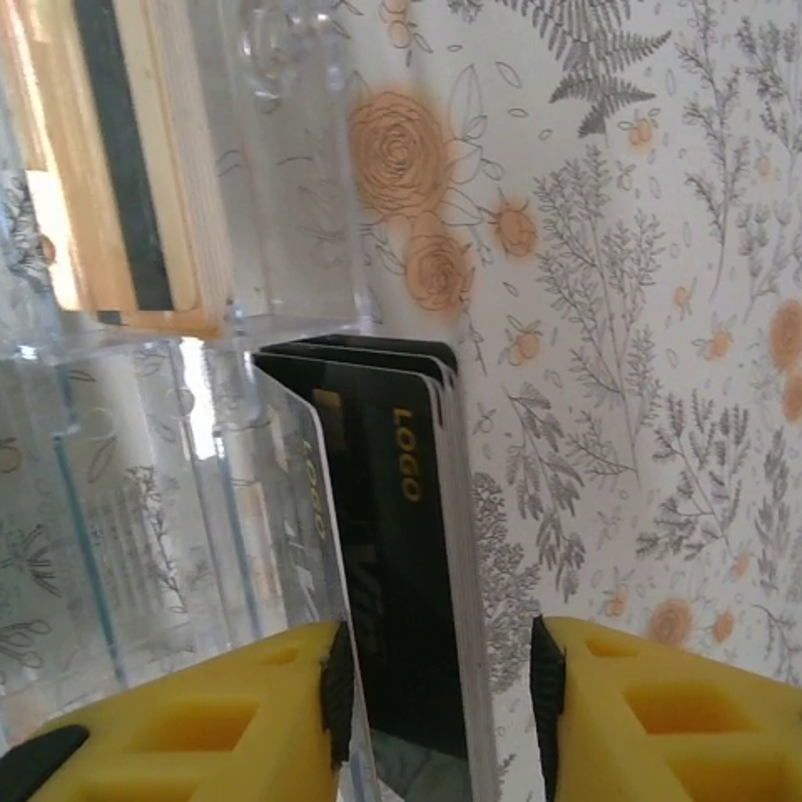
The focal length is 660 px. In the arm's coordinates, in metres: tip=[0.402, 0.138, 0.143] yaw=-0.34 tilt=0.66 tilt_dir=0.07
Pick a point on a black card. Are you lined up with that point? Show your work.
Black card: at (376, 413)
Spot straight below the gripper: (339, 569)
Error right in the image: about 0.002 m
Error up in the image: about 0.030 m
Image right, in the arm's axes = (cos(yaw), sin(yaw)) = (cos(-0.34), sin(-0.34)) = (0.943, -0.333)
Image up, in the arm's axes = (-sin(yaw), cos(yaw)) = (0.333, 0.943)
Move = error right * image right + error up * image up = 0.002 * (0.943, -0.333) + 0.030 * (0.333, 0.943) = (0.012, 0.028) m
New position = tip + move = (0.402, 0.138) + (0.012, 0.028) = (0.414, 0.166) m
Length of the move = sqrt(0.012^2 + 0.028^2) = 0.030 m
Lined up (within 0.02 m)? 0.030 >= 0.02, so no
